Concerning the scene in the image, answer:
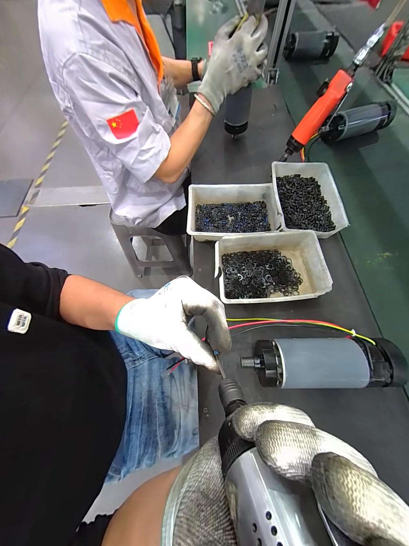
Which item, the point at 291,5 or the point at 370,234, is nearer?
the point at 370,234

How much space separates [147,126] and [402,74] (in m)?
1.193

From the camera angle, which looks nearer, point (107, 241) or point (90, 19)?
point (90, 19)

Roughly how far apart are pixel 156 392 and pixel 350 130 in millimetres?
925

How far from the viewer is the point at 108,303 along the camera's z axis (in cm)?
28.7

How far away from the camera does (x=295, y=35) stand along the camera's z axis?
2.633 ft

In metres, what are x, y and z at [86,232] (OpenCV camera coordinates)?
(-0.946, -0.322, 1.523)

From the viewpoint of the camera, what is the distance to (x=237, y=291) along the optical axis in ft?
1.285

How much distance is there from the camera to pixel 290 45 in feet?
2.735

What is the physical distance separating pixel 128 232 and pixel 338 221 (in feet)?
2.640

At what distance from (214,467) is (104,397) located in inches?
10.06

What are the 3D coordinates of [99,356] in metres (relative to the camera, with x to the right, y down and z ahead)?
(-0.192, 0.153, 0.349)

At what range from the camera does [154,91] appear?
1.418 feet

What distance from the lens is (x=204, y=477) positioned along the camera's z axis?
0.378 feet

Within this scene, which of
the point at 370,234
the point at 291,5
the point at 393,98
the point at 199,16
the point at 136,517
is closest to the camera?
the point at 136,517

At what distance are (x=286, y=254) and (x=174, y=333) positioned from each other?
0.326 meters

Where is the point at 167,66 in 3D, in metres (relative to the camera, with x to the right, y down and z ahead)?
(-0.129, -0.723, 0.669)

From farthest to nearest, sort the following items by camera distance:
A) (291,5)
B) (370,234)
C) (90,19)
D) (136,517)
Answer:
1. (291,5)
2. (370,234)
3. (90,19)
4. (136,517)

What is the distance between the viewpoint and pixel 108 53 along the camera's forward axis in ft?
1.093

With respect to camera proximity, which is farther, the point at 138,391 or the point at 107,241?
the point at 107,241

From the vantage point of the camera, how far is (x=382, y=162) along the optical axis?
0.585 meters

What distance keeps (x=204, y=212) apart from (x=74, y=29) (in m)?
0.361

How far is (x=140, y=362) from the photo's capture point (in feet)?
1.493
